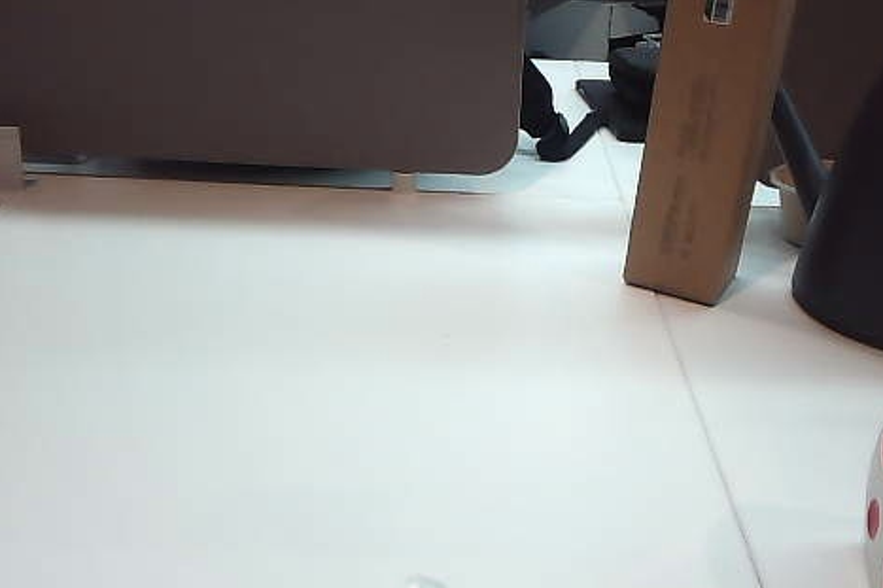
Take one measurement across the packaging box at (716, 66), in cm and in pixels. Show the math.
Real size ~ 7.4 cm
Edges: (661, 56), (778, 78)
Size in pixels = sqrt((778 - 661)**2 + (78 - 56)**2) = 119 px
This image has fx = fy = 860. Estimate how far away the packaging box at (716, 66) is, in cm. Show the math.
Depth = focal length * real size / size in pixels = 860 * 7.4 / 119 = 53.5 cm
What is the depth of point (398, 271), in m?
0.624
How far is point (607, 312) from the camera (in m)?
0.576
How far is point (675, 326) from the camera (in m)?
0.563
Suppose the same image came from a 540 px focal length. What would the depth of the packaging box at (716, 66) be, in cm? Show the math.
Depth = focal length * real size / size in pixels = 540 * 7.4 / 119 = 33.6 cm
